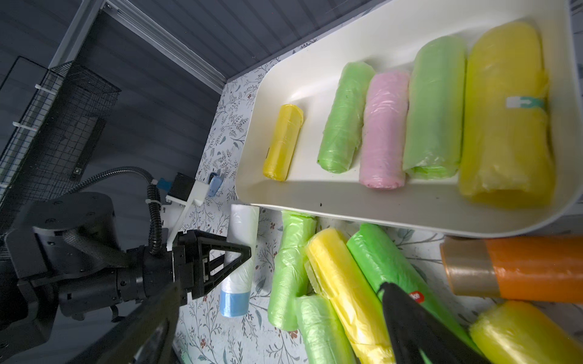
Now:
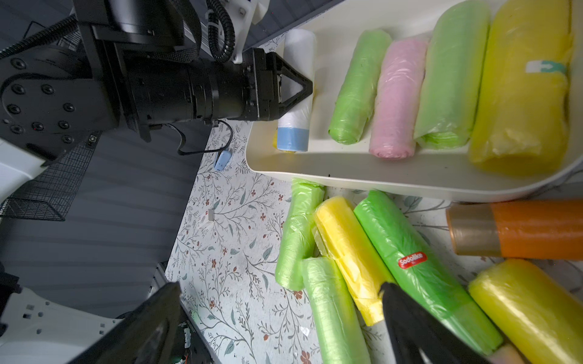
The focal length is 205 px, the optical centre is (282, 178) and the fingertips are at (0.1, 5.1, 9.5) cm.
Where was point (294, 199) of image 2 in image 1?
[285, 230]
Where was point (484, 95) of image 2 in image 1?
[468, 128]
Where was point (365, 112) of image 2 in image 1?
[353, 141]
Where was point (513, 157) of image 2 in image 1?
[503, 191]
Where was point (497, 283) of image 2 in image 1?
[499, 330]
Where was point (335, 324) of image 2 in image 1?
out of view
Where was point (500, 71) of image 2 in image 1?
[482, 105]
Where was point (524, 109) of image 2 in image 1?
[509, 143]
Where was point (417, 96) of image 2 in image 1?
[403, 128]
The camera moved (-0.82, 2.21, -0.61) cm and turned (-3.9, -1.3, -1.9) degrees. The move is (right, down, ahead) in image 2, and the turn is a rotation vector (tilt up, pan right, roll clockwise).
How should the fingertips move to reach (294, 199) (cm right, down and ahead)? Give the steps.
Same point in image 1: (285, 230)
Lens distortion: small, but non-square pixels can throw off triangulation
Estimated depth ≈ 31.1 cm
Right of the camera ≈ 1.8 cm
Down from the camera ≈ 2.9 cm
From the fingertips = (right, down, depth) - fingertips = (1.8, 2.9, 31.1) - (0.1, 5.1, 9.5) = (1.7, -2.2, 21.6) cm
Between the fingers? no
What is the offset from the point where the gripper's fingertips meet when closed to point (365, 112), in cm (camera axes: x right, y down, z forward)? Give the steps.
Same point in image 1: (353, 141)
Lens distortion: small, but non-square pixels can throw off triangulation
Estimated depth ≈ 27.5 cm
Right of the camera ≈ 11.2 cm
Down from the camera ≈ -8.4 cm
From the fingertips = (right, down, depth) - fingertips = (11.2, -8.4, 27.5) - (0.1, 5.1, 9.5) = (11.1, -13.5, 18.0) cm
Between the fingers? no
